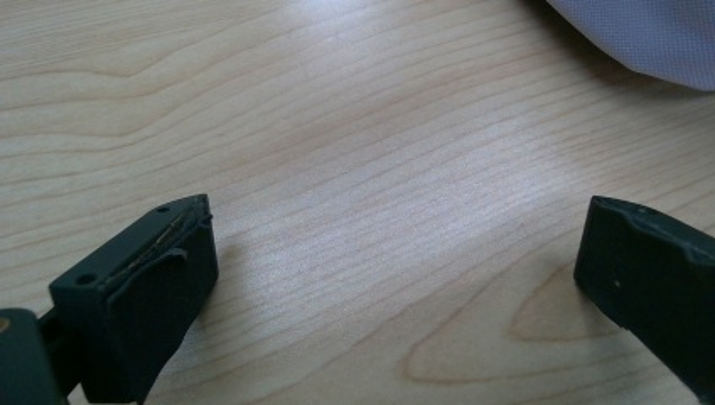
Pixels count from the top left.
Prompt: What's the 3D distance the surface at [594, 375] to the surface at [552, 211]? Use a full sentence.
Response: A string stretched from the surface at [594, 375] to the surface at [552, 211] would measure 4.2 centimeters.

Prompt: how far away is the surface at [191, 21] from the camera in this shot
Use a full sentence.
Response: From the lens, the surface at [191, 21] is about 13.4 centimeters away.

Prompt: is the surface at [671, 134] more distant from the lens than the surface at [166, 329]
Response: Yes.

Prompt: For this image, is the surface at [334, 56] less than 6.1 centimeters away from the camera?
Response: No.

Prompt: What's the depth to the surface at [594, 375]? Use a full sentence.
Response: The distance from the camera to the surface at [594, 375] comes out to 8.6 centimeters.

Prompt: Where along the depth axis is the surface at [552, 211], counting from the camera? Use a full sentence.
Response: The estimated depth of the surface at [552, 211] from the camera is 10.3 centimeters.

